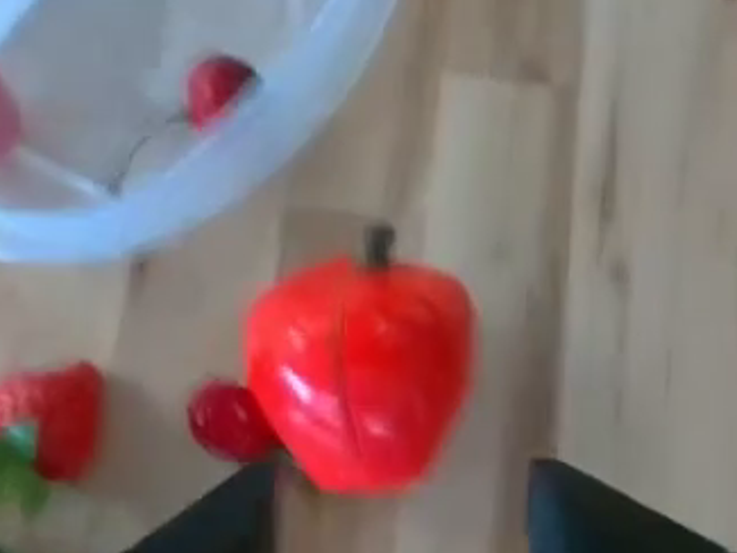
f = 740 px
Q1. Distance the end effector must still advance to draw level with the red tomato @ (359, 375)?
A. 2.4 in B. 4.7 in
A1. A.

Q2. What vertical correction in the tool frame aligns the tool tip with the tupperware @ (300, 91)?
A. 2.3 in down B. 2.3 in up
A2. B.

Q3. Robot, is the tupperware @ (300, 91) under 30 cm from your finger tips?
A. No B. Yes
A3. B.

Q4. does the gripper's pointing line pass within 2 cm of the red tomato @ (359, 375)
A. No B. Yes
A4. B.

